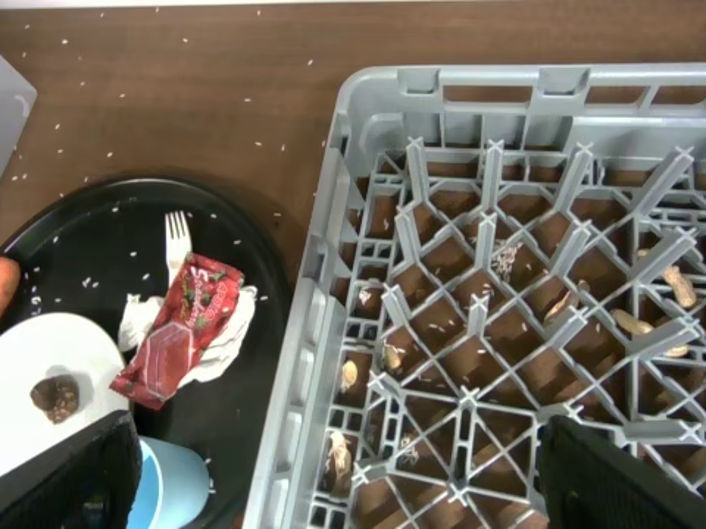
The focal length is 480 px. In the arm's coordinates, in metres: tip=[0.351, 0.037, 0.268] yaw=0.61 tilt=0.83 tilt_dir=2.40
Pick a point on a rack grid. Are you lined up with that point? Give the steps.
Rack grid: pixel (631, 318)
Where the gripper would land if it went straight down: (417, 449)
Error right in the picture ≈ 0.149 m
Error up in the picture ≈ 0.084 m
Picture right, in the arm's axes = (cos(yaw), sin(yaw)) = (cos(0.61), sin(0.61)) = (0.820, 0.573)
Picture up, in the arm's axes = (-sin(yaw), cos(yaw)) = (-0.573, 0.820)
Move = error right × picture right + error up × picture up = 0.149 × (0.820, 0.573) + 0.084 × (-0.573, 0.820) = (0.074, 0.154) m
Goal = tip + move = (0.351, 0.037) + (0.074, 0.154) = (0.425, 0.191) m
Distance to move = √(0.074² + 0.154²) = 0.171 m
Lined up (within 0.02 m)? 0.171 ≥ 0.02, so no
